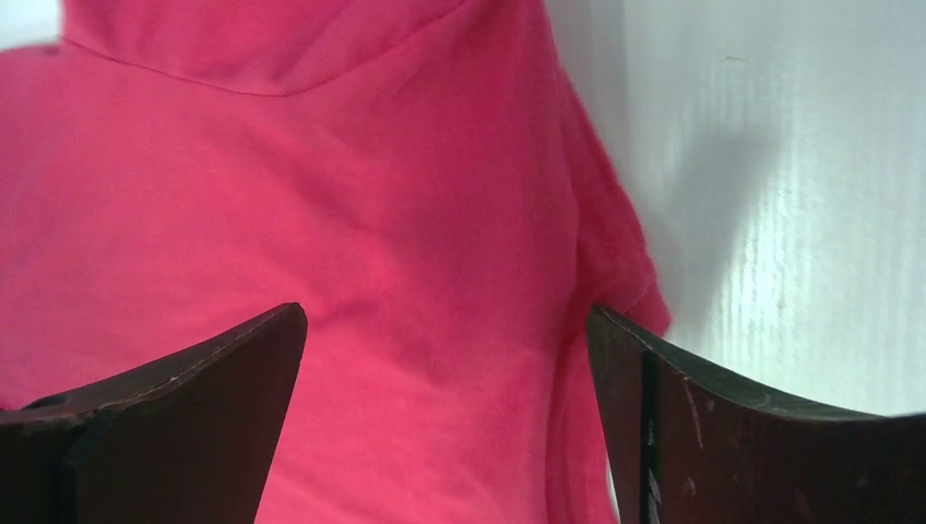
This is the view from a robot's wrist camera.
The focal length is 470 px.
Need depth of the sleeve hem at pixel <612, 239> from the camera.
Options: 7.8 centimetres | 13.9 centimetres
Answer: 13.9 centimetres
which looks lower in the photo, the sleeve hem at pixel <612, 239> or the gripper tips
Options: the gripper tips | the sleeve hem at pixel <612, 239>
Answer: the gripper tips
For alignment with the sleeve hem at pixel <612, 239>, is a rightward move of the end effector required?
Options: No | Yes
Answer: Yes
